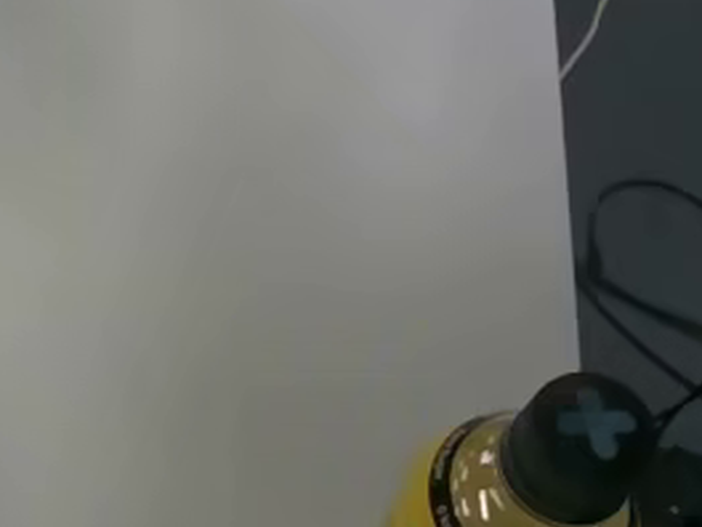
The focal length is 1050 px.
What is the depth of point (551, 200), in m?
0.546
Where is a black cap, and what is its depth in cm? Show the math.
Location: (581, 445)
Edges: (525, 504), (634, 395)
Size in pixels = √((634 - 525)² + (504 - 395)²) = 154 px
Physical size ≈ 3.5 cm
Distance from the camera = focal length · physical size / size in pixels = 1050 · 3.5 / 154 = 23.9 cm
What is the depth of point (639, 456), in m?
0.234
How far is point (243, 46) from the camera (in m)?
0.597
